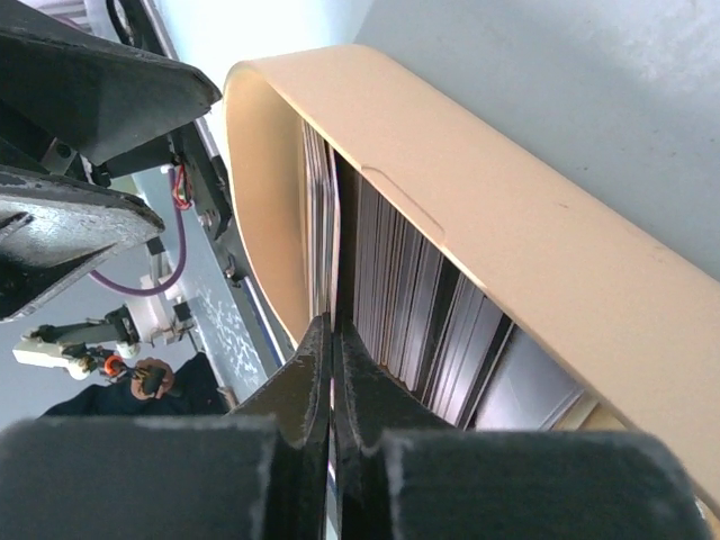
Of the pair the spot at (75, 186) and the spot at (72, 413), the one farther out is the spot at (72, 413).
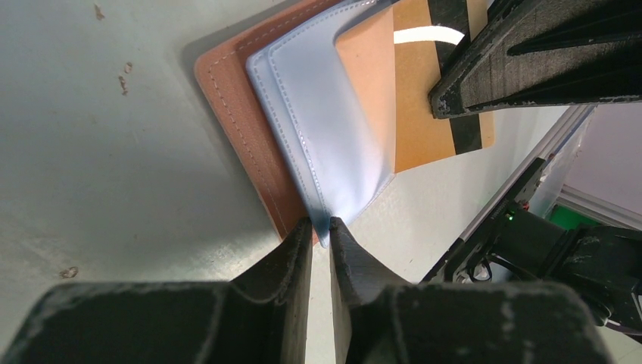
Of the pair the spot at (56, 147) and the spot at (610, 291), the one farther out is the spot at (610, 291).
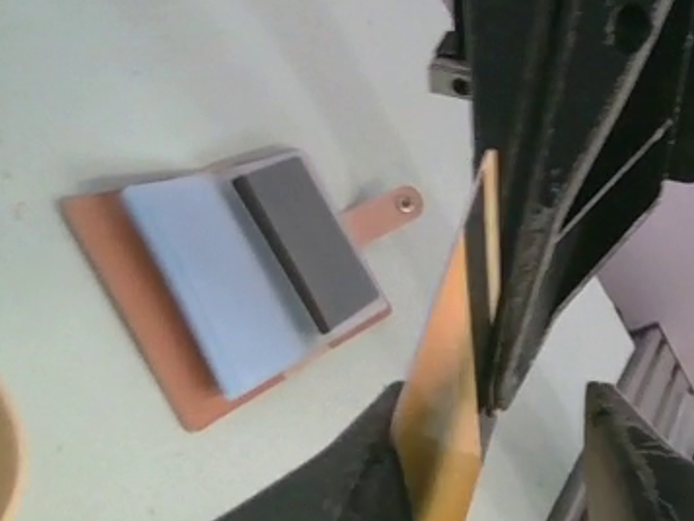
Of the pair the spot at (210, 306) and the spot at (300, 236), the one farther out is the spot at (300, 236).
